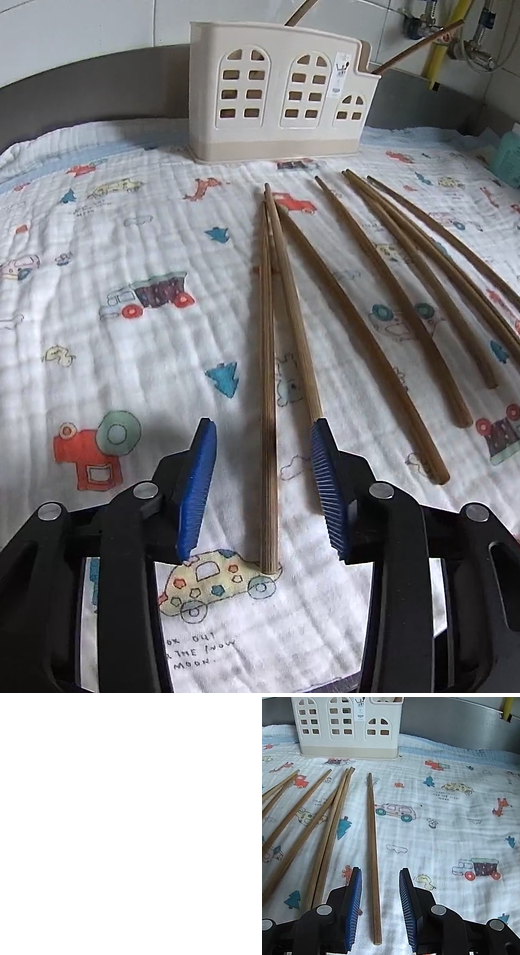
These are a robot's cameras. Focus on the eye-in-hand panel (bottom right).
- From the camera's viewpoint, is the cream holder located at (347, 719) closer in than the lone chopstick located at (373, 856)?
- no
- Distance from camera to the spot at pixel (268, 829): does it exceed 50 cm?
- no
